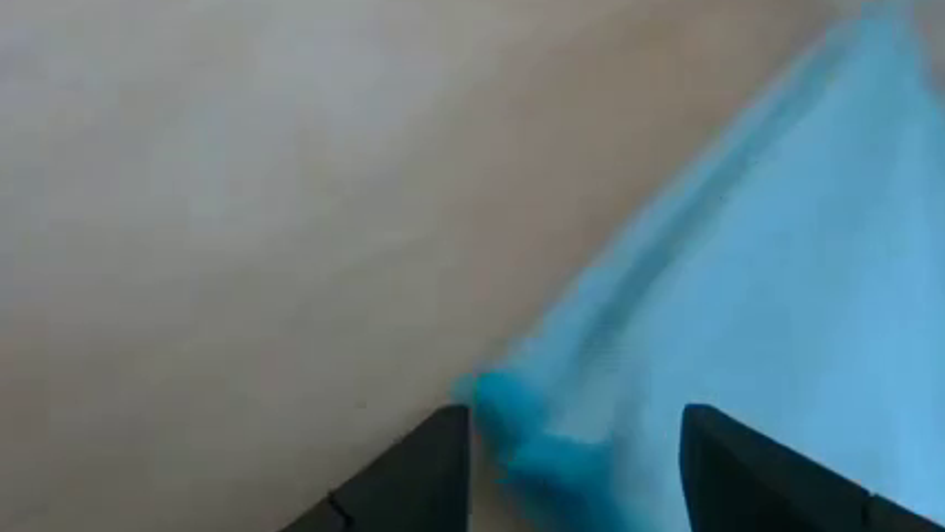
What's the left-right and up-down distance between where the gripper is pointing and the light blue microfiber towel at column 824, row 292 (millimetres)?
I'd say 65 millimetres right and 2 millimetres up.

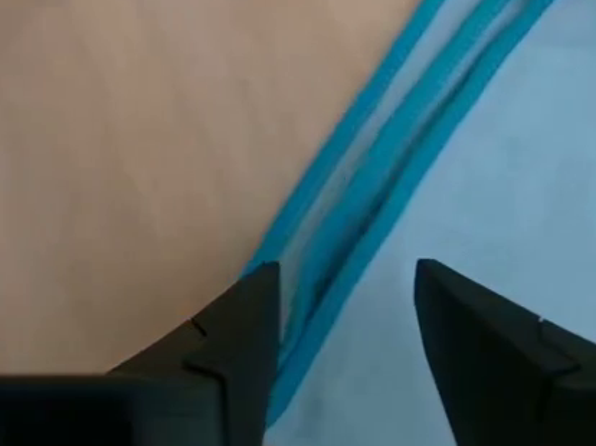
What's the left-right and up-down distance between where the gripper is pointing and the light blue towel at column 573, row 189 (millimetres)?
I'd say 77 millimetres right and 6 millimetres up.

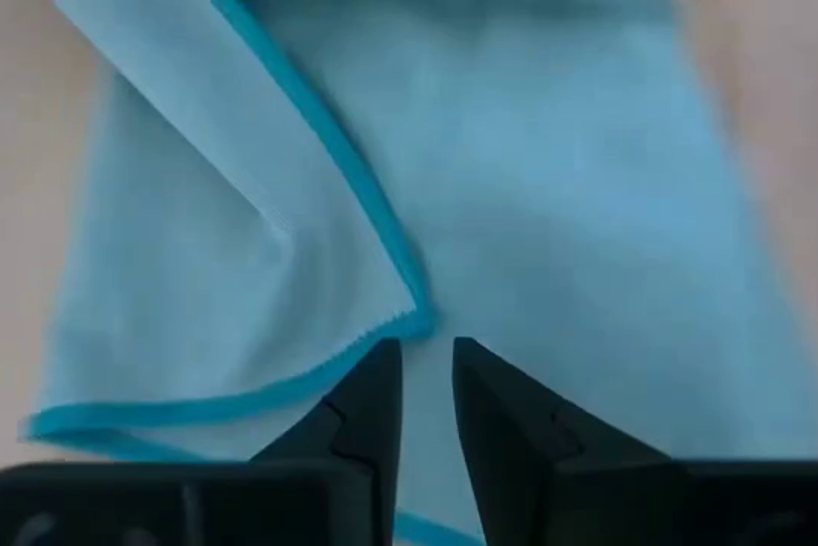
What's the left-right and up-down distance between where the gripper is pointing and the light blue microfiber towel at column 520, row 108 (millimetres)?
I'd say 32 millimetres right and 53 millimetres up.

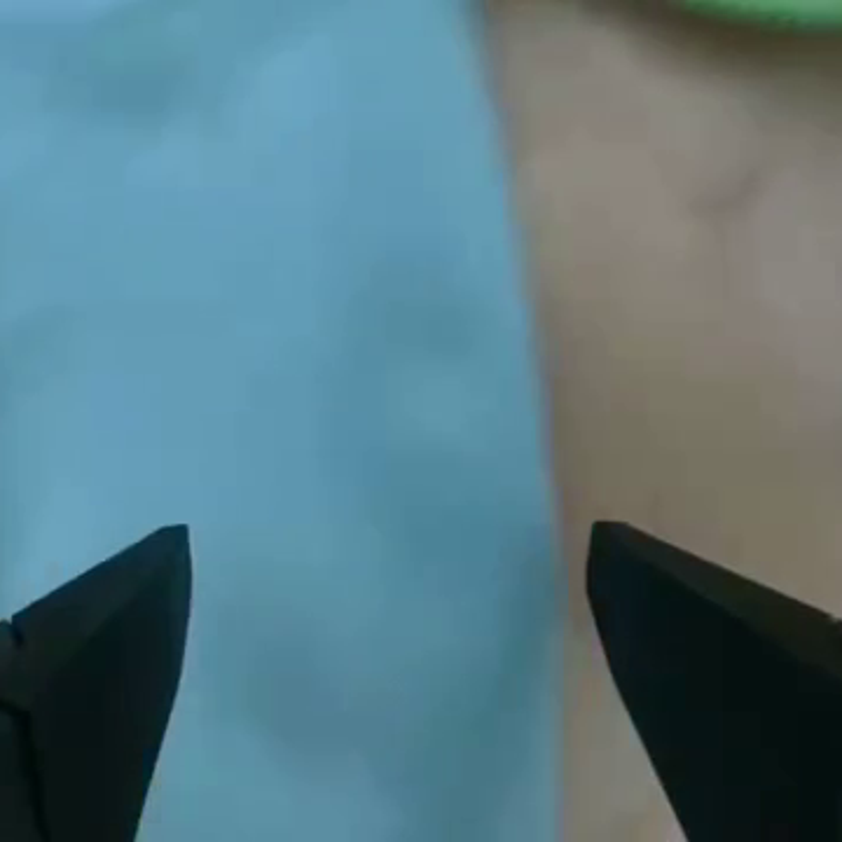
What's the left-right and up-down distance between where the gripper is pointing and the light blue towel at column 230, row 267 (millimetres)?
I'd say 26 millimetres left and 33 millimetres up.

